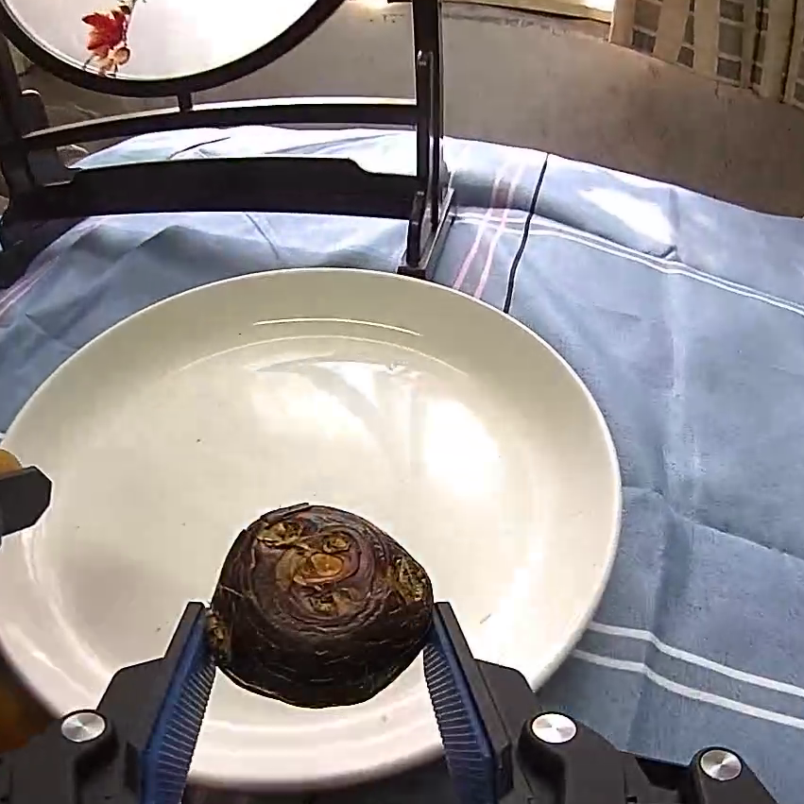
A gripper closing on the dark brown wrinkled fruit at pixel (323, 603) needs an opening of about 4.2 centimetres.
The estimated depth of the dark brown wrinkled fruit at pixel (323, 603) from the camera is 10.4 centimetres.
